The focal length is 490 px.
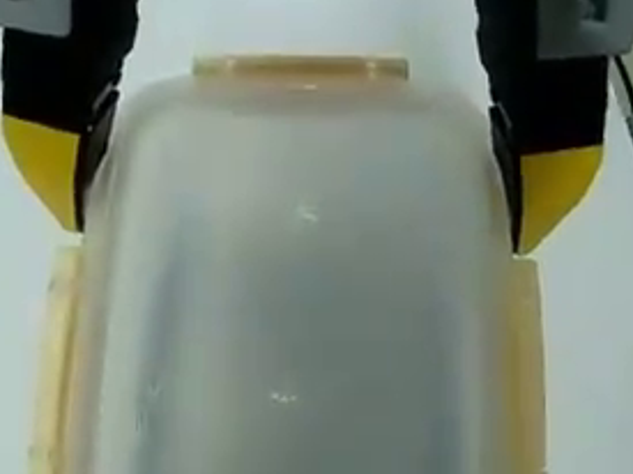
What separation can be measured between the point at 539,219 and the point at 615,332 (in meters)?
0.097

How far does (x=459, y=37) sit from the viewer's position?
0.782ft

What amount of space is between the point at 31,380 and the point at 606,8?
215 millimetres

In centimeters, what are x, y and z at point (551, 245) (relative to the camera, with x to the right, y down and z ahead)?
(9.9, 0.1, 18.9)

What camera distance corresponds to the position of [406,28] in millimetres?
239

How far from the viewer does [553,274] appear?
0.600 feet

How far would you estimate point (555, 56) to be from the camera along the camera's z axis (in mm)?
84

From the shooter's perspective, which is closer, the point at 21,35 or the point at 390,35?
the point at 21,35

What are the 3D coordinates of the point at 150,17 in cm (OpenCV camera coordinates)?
(-9.1, -12.7, 24.5)

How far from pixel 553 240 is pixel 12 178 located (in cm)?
24.8

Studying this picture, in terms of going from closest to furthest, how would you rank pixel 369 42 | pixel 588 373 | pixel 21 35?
pixel 21 35 → pixel 588 373 → pixel 369 42

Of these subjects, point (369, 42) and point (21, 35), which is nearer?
point (21, 35)

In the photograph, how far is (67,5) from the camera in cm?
7.9

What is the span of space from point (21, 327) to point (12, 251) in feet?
0.121

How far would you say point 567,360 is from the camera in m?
0.168

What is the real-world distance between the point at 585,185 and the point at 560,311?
8.7cm

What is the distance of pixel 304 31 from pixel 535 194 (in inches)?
6.65

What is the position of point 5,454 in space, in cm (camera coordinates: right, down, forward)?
(-12.4, 8.2, 15.1)

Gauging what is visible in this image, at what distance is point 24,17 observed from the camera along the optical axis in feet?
0.258

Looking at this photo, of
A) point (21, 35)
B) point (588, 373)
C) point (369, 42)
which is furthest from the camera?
point (369, 42)

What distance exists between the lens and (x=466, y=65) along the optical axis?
9.03 inches

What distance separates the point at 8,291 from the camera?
0.179 metres
